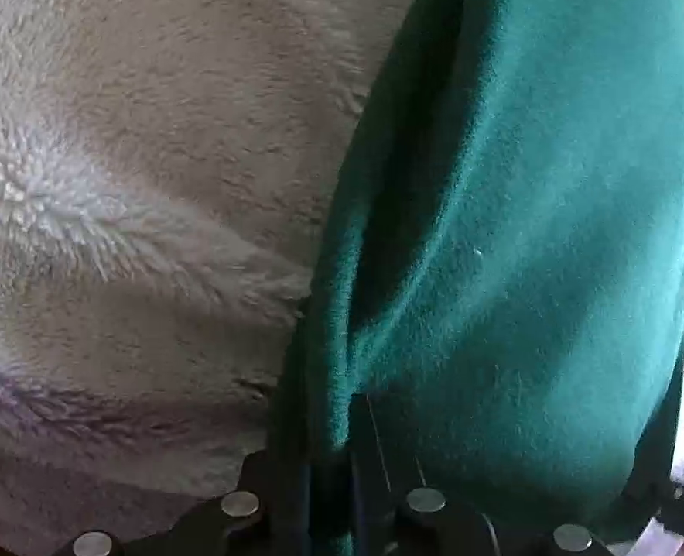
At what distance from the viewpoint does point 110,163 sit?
10.0 centimetres

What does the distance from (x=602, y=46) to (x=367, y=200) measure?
0.13m

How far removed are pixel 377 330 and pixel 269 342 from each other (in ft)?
0.10

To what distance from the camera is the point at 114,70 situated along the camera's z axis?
100mm

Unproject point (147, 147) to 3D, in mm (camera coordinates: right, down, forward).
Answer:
(-47, -32, 105)

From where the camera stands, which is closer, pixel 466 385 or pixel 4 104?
pixel 4 104

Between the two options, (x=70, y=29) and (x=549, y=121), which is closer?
(x=70, y=29)

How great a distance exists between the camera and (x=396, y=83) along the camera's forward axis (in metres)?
0.11

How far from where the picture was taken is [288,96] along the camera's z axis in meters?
0.12

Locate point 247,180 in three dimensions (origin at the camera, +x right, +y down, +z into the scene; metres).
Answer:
(-0.024, -0.025, 0.119)

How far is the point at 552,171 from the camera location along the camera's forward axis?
14.2 cm

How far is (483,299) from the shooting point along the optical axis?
0.14 metres

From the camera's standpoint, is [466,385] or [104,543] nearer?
[104,543]

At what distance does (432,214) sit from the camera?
11.4cm

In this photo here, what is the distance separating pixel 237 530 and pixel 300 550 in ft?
0.04

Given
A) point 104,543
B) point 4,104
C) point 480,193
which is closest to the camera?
point 104,543

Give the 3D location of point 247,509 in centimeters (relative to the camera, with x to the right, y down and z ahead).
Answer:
(-1.6, 3.9, 7.2)

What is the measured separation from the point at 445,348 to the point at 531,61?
0.09 meters

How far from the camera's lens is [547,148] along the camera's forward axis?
13.9 centimetres

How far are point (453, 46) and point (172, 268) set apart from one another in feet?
0.31

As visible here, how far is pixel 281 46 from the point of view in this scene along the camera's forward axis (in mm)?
123

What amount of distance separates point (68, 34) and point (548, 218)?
0.500 ft

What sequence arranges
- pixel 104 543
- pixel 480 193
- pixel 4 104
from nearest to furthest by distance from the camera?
pixel 104 543 < pixel 4 104 < pixel 480 193
